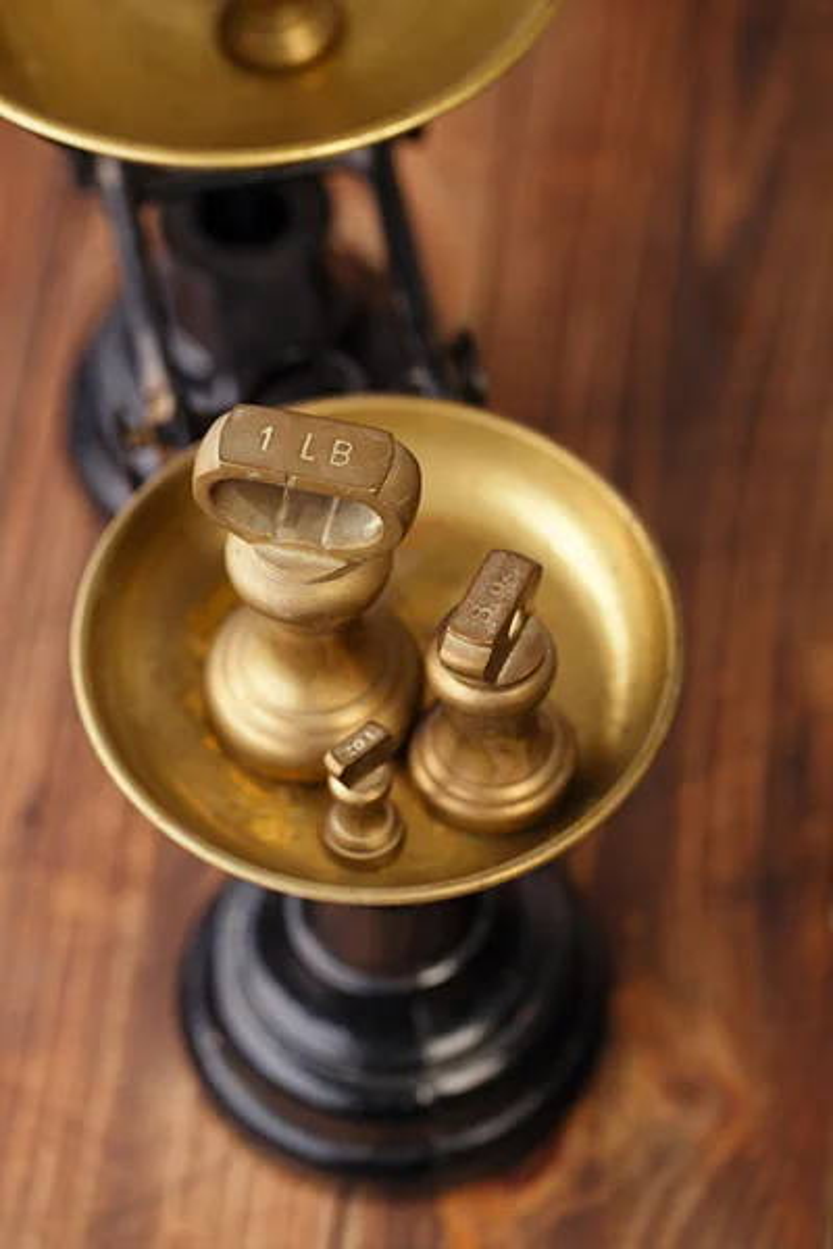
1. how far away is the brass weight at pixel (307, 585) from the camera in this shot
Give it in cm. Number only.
58.2
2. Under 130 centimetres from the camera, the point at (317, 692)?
yes
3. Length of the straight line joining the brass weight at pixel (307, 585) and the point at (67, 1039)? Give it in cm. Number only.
26.1
